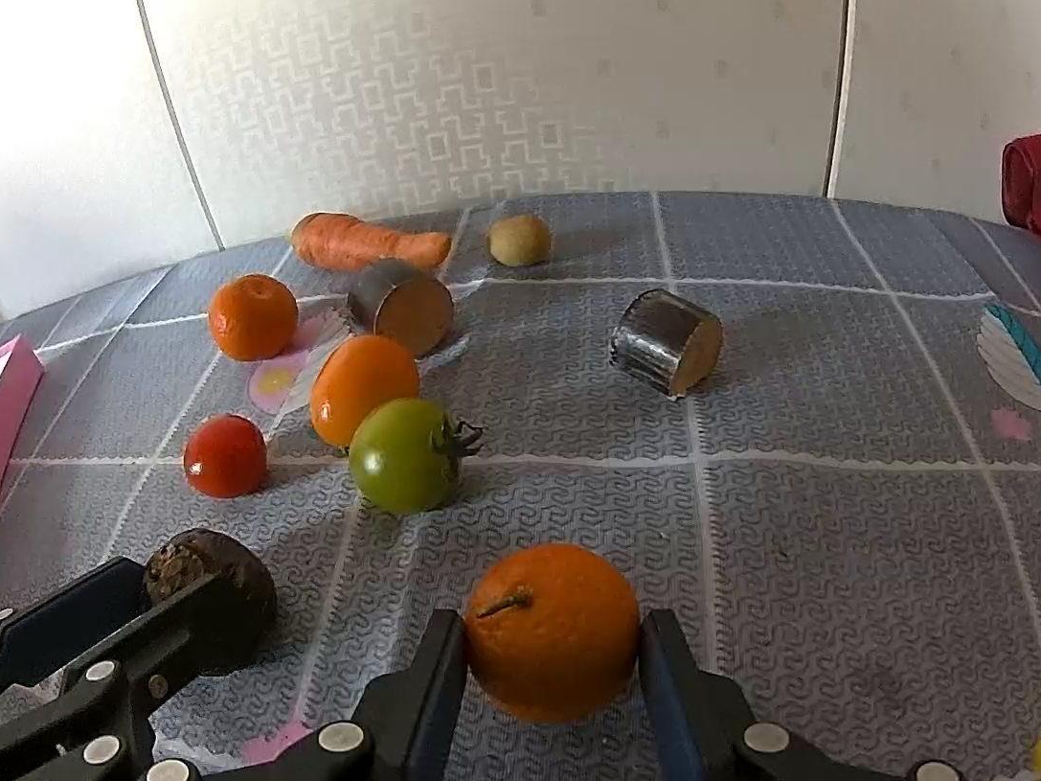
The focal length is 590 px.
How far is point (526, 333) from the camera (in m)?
0.232
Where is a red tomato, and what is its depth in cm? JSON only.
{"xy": [226, 450], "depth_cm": 17.6}
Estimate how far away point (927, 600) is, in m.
0.140
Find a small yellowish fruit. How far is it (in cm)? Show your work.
Location: (518, 239)
Edge pixels: (487, 240), (551, 240)
Span in the image = 551 − 487 = 64 px
Physical span ≈ 2.9 cm
Distance = focal length × physical span / span in the image = 590 × 2.9 / 64 = 26.7 cm
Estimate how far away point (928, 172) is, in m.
0.282
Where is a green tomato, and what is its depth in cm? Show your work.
Location: (407, 446)
Edge pixels: (379, 507), (435, 403)
Span in the image = √((435 − 379)² + (507 − 403)²) = 118 px
Physical span ≈ 3.4 cm
Distance = focal length × physical span / span in the image = 590 × 3.4 / 118 = 17.0 cm
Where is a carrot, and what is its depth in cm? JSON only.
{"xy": [337, 242], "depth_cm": 26.4}
